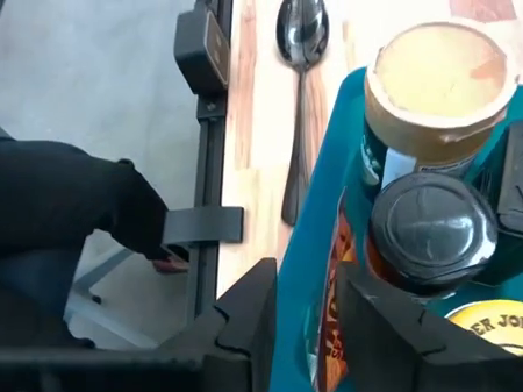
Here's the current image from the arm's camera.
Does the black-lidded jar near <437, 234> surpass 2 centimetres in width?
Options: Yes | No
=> Yes
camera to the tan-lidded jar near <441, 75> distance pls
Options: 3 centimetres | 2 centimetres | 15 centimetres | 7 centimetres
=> 15 centimetres
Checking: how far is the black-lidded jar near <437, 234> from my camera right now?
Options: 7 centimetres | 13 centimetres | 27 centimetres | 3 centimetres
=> 13 centimetres
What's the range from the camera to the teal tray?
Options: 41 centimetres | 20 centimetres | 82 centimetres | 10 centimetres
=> 20 centimetres
